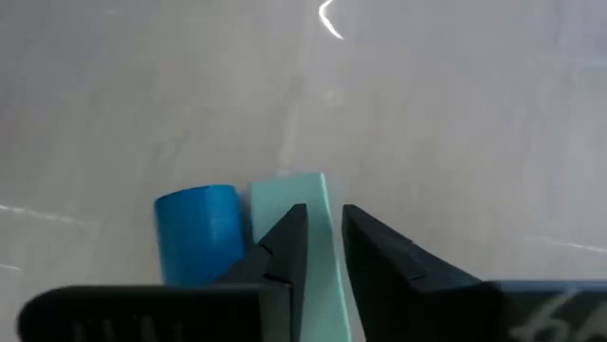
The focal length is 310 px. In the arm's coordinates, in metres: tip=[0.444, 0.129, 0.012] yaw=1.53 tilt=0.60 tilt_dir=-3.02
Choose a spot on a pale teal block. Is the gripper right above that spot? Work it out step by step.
Pale teal block: at (279, 193)
Where the gripper would land: (331, 220)
Offset right in the picture ≈ -0.017 m
Offset up in the picture ≈ 0.009 m
Picture right, in the arm's axes = (cos(yaw), sin(yaw)) = (cos(1.53), sin(1.53)) = (0.041, 0.999)
Picture up, in the arm's axes = (-sin(yaw), cos(yaw)) = (-0.999, 0.041)
Move = offset right × picture right + offset up × picture up = -0.017 × (0.041, 0.999) + 0.009 × (-0.999, 0.041) = (-0.010, -0.017) m
Target = tip + move = (0.444, 0.129) + (-0.010, -0.017) = (0.434, 0.112) m
Length of the move = √((-0.010)² + (-0.017)²) = 0.01972 m
Lined up (within 0.02 m)? 0.01972 < 0.02, so yes
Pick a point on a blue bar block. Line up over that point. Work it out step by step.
Blue bar block: at (201, 242)
Where the gripper would land: (331, 220)
Offset right in the picture ≈ -0.039 m
Offset up in the picture ≈ -0.008 m
Picture right, in the arm's axes = (cos(yaw), sin(yaw)) = (cos(1.53), sin(1.53)) = (0.041, 0.999)
Picture up, in the arm's axes = (-sin(yaw), cos(yaw)) = (-0.999, 0.041)
Move = offset right × picture right + offset up × picture up = -0.039 × (0.041, 0.999) + (-0.008) × (-0.999, 0.041) = (0.006, -0.039) m
Target = tip + move = (0.444, 0.129) + (0.006, -0.039) = (0.450, 0.090) m
Length of the move = √(0.006² + (-0.039)²) = 0.039 m
Already lined up (within 0.02 m)? 0.039 ≥ 0.02, so no
